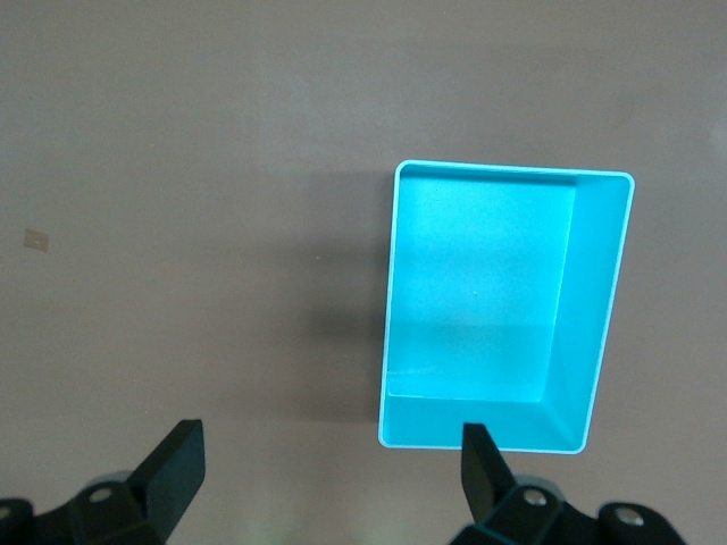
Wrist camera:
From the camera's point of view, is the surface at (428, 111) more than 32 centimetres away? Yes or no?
Yes
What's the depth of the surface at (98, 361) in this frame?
It's about 58.0 centimetres away.
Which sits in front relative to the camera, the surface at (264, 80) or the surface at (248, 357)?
The surface at (264, 80) sits closer.
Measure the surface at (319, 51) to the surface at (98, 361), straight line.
About 48.6 centimetres.
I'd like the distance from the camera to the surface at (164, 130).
51.6 centimetres from the camera.
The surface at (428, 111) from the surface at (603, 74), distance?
It's about 20.7 centimetres.
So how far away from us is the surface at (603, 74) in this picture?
Approximately 50.6 centimetres.
